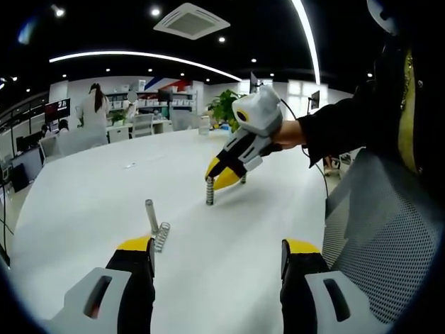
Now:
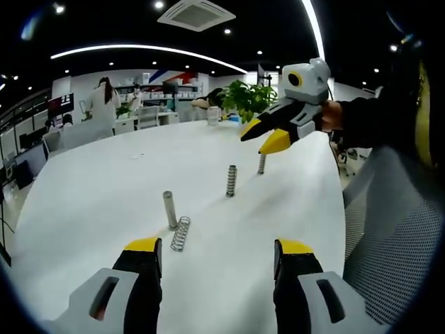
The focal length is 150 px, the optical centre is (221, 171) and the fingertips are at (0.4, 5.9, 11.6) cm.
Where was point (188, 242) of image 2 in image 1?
[167, 245]
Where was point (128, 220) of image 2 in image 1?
[118, 224]
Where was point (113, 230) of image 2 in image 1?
[106, 232]
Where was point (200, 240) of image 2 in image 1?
[180, 244]
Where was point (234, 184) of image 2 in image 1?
[213, 193]
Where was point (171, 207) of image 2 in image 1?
[153, 214]
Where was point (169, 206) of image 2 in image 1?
[150, 213]
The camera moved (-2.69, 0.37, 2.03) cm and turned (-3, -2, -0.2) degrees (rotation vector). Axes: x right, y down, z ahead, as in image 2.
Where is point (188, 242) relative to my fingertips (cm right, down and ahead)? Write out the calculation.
In image 1: (167, 245)
Lens distortion: too large to triangulate
Estimated depth ≈ 17.4 cm
Right of the camera ≈ -4.3 cm
Down from the camera ≈ 9.1 cm
Offset = (right, down, depth) − fingertips = (-4.3, 9.1, 17.4) − (0.4, 5.9, 11.6) = (-4.7, 3.2, 5.8) cm
Between the fingers? no
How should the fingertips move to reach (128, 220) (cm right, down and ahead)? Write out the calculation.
In image 1: (118, 224)
Lens distortion: too large to triangulate
Estimated depth ≈ 19.5 cm
Right of the camera ≈ -14.7 cm
Down from the camera ≈ 7.7 cm
Offset = (right, down, depth) − fingertips = (-14.7, 7.7, 19.5) − (0.4, 5.9, 11.6) = (-15.1, 1.8, 7.9) cm
Between the fingers? no
